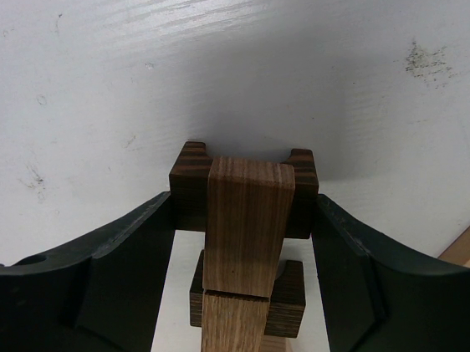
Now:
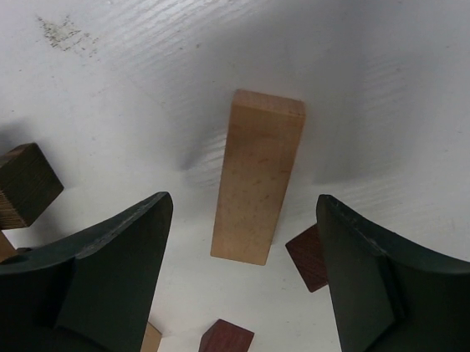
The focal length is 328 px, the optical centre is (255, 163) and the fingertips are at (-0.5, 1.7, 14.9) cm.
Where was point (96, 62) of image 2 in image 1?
[438, 94]
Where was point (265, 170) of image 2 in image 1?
out of view
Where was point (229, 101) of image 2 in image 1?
out of view
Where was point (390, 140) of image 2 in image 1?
out of view
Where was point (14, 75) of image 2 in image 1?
[345, 86]
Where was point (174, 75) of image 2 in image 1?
out of view
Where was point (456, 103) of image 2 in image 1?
out of view
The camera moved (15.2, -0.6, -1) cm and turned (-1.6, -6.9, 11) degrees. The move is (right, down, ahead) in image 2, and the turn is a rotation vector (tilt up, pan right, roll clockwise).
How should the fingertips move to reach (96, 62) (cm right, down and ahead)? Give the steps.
Same point in image 1: (438, 94)
Lens distortion: small
Corrected for the turn = (438, 94) rotated by (1.6, 6.9, -11) degrees = (476, 38)
Parallax in x = 476 - 96 = 380 px
Pixels from centre = 476 - 255 = 221 px
Depth = (focal length · move right - pixels from centre · move ahead) / parallax = (328 · 15.2 - 221 · (-1)) / 380 = (4985.6 - (-221)) / 380 = 5206.6 / 380 = 13.7 cm
Right of the camera = (x - centre x) · depth / focal length = (96 - 255) · 13.7 / 328 = -6.6 cm
Down from the camera = (y - centre y) · depth / focal length = (62 - 163) · 13.7 / 328 = -4.2 cm
Offset = (right, down, depth) - fingertips = (-6.6, -4.2, 13.7) - (-0.5, 1.7, 14.9) = (-6.1, -5.9, -1.2) cm
Between the fingers? no
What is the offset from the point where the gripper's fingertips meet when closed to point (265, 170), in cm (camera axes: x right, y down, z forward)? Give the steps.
Same point in image 1: out of view, so can't triangulate
Estimated depth ≈ 14.1 cm
Right of the camera = (x - centre x) · depth / focal length = (265 - 255) · 14.1 / 328 = 0.4 cm
Down from the camera = (y - centre y) · depth / focal length = (170 - 163) · 14.1 / 328 = 0.3 cm
Offset = (right, down, depth) - fingertips = (0.4, 0.3, 14.1) - (-0.5, 1.7, 14.9) = (0.9, -1.4, -0.8) cm
Between the fingers? maybe
